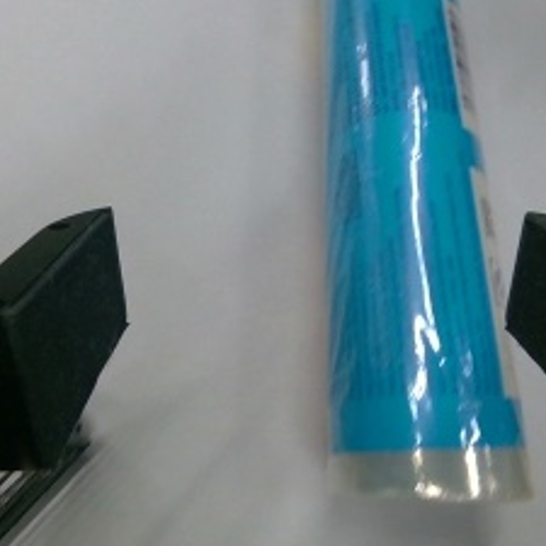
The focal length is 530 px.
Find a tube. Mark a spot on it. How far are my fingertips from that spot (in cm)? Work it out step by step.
Where the fingertips would meet: pixel (304, 232), depth ≈ 10.8 cm
Tube: pixel (411, 241), depth ≈ 16.5 cm
Forward = object depth − fingertip depth = 16.5 − 10.8 = 5.7 cm
Right of the fingertips ≈ 3.6 cm
Down from the fingertips ≈ 0.0 cm
Distance = √(forward² + right² + down²) = √(5.7² + 3.6² + 0.0²) = 6.7 cm
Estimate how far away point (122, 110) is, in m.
0.244
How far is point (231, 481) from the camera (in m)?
0.187
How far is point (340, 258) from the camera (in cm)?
17.9
